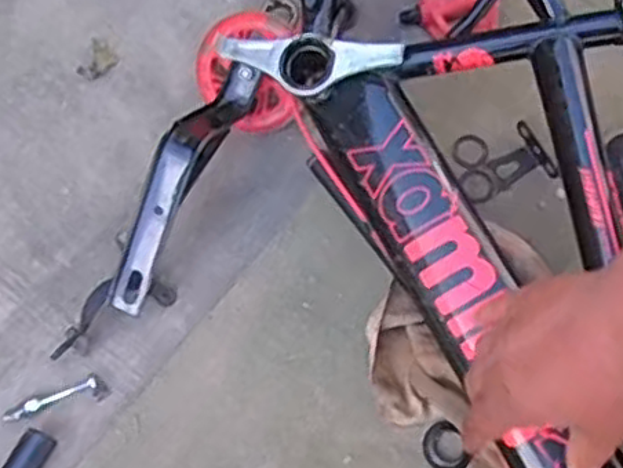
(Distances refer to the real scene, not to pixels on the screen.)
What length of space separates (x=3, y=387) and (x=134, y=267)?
154 mm

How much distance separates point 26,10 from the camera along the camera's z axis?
843mm

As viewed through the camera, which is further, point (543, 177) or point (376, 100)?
point (543, 177)

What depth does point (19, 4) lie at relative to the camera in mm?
844

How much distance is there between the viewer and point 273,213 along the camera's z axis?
77.9 cm

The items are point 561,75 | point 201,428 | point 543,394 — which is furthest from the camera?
point 201,428

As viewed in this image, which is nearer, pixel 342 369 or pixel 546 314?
pixel 546 314

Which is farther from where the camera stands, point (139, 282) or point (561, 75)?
point (139, 282)

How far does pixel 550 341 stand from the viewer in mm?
429

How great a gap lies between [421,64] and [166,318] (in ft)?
1.02

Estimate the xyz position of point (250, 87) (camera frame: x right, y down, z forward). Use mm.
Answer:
(-55, -133, 769)

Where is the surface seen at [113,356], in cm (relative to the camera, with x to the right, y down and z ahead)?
(-17.2, 10.7, 73.5)

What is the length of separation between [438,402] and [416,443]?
45 millimetres

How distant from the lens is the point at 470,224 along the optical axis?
667 millimetres

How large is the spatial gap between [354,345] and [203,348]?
134 mm

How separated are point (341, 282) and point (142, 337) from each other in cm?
18.2

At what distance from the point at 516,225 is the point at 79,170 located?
1.348ft

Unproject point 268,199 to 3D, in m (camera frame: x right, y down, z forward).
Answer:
(-0.040, -0.032, 0.782)

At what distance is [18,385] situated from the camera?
72.9 cm

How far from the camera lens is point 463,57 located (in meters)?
0.69

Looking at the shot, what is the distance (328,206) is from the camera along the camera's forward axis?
30.39 inches

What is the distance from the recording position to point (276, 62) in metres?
0.70

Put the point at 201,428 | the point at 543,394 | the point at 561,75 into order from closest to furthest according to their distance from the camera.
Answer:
the point at 543,394
the point at 561,75
the point at 201,428
